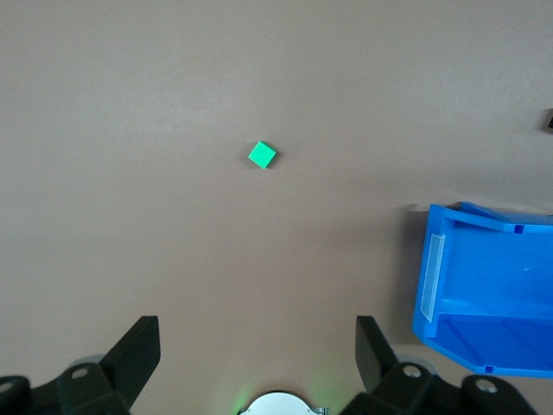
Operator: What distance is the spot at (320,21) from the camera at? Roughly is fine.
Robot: 539 millimeters
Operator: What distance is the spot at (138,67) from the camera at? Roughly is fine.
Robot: 566 millimeters
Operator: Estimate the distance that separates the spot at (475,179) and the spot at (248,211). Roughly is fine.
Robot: 409 millimeters
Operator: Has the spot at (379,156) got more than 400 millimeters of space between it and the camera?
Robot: Yes
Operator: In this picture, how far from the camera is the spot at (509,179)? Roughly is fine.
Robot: 585 millimeters
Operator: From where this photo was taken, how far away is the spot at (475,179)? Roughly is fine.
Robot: 588 millimeters
